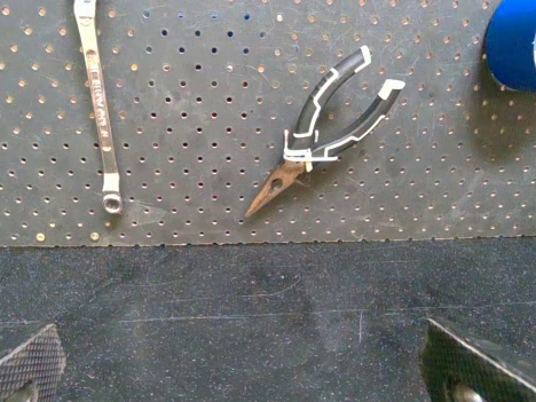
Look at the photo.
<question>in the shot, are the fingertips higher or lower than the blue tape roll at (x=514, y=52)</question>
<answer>Lower.</answer>
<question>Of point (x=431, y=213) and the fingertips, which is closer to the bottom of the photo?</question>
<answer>The fingertips.</answer>
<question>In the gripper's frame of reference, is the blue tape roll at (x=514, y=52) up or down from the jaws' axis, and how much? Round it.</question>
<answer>Up: 5cm.</answer>
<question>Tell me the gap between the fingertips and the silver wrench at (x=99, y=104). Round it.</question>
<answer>25cm.</answer>
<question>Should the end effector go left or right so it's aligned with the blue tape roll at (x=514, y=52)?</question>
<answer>Right.</answer>
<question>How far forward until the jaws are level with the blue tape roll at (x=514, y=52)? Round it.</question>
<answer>26cm.</answer>
